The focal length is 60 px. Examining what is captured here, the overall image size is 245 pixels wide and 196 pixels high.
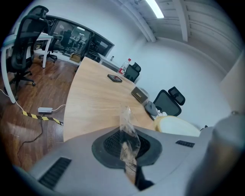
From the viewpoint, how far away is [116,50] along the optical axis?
1.975 m

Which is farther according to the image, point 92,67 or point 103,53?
point 103,53

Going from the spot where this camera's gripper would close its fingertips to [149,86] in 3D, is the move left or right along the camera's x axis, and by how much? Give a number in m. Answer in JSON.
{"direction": "right", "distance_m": 0.743}

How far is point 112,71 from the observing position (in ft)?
2.031

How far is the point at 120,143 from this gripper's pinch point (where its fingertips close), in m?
0.039

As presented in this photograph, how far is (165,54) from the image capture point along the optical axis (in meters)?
1.284

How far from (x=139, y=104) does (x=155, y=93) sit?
4.246 feet

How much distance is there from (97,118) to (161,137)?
0.134 metres

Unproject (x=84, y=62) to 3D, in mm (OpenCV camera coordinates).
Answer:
(-273, -246, 332)

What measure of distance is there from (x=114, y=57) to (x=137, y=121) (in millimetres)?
2655

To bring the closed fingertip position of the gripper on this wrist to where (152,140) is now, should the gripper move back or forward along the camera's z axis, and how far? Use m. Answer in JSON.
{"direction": "back", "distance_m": 0.054}

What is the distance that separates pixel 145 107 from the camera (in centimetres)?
38.9

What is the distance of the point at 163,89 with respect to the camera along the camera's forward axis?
33.37 inches

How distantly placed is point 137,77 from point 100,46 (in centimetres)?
195.4

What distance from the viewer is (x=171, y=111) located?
2.612ft

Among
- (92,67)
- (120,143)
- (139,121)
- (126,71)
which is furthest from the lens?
(126,71)

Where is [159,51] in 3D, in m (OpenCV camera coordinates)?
(1.187, -1.512, 1.415)

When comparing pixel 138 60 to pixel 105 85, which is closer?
pixel 105 85

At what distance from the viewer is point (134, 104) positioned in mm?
323

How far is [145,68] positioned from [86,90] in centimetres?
196.3

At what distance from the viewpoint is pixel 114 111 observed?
186mm

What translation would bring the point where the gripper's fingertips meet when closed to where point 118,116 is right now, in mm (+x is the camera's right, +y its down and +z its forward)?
(-22, 9, 72)

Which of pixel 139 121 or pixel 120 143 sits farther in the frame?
pixel 139 121

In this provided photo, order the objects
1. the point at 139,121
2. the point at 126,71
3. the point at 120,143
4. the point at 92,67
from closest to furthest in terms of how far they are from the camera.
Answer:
the point at 120,143
the point at 139,121
the point at 92,67
the point at 126,71

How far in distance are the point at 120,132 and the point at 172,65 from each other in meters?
1.929

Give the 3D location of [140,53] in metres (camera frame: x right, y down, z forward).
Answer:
(0.681, -1.723, 1.890)

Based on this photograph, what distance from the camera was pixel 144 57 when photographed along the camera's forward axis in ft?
5.814
